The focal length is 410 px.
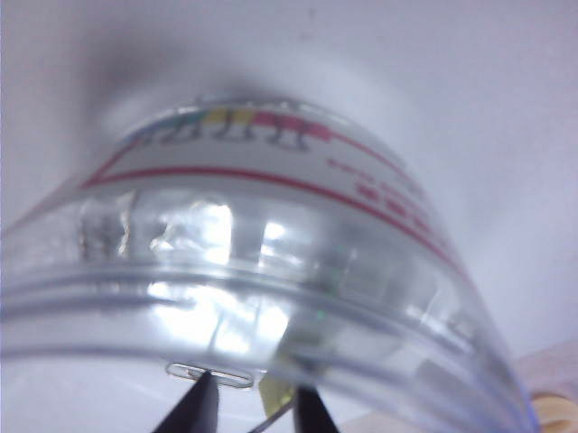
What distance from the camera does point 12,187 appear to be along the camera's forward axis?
0.10 metres

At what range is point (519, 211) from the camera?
9.8 centimetres

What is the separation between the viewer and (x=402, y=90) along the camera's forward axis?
8.5 centimetres

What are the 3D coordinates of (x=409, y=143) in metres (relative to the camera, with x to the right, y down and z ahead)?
(0.025, -0.016, 0.091)

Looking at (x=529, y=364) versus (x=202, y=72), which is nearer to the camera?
(x=202, y=72)

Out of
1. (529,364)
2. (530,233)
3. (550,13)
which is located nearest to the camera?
(550,13)

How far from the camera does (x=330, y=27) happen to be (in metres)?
0.08

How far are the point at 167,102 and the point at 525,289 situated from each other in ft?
0.33

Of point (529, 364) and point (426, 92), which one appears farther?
point (529, 364)

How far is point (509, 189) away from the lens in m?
0.10

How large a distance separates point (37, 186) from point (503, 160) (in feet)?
0.36

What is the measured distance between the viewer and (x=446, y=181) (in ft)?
0.31

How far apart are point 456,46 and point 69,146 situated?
0.284 feet

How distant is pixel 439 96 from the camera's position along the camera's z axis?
0.279ft

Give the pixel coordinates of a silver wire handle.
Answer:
[237, 381]

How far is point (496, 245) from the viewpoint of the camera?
10.4 centimetres

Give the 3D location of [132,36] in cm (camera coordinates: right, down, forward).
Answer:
(-3.3, -3.6, 8.2)

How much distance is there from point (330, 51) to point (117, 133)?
1.98 inches
